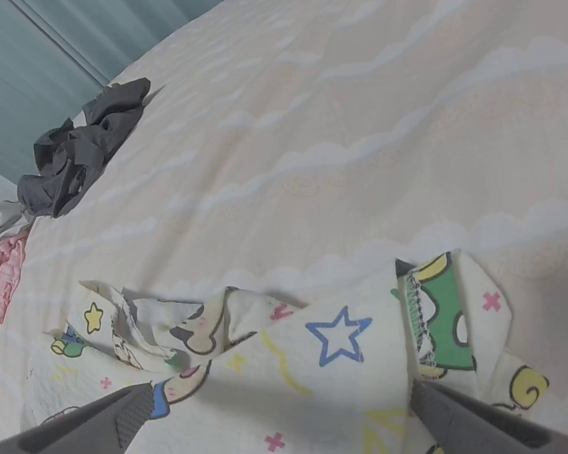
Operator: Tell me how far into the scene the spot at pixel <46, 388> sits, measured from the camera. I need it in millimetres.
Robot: roughly 137 mm
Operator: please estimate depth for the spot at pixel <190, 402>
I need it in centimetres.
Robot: roughly 10 cm
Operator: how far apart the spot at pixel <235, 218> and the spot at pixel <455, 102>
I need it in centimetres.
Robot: roughly 15 cm
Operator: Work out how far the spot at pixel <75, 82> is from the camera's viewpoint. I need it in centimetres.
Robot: roughly 126 cm
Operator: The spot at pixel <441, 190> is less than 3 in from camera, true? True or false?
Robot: false
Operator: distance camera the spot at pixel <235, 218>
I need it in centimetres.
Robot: roughly 19 cm
